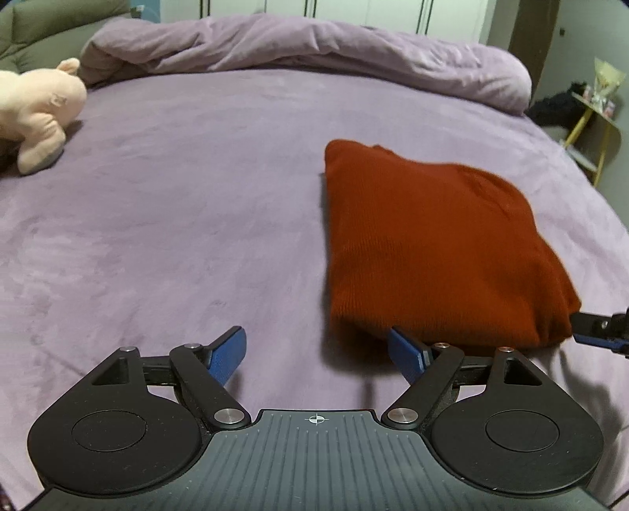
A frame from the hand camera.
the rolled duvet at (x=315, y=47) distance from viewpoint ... 67.9 cm.
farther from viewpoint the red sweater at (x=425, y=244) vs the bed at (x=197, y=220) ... The bed.
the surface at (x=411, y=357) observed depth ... 10.4 cm.
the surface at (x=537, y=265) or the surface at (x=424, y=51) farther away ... The surface at (x=424, y=51).
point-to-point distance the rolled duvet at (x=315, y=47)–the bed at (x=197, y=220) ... 71.8 cm.
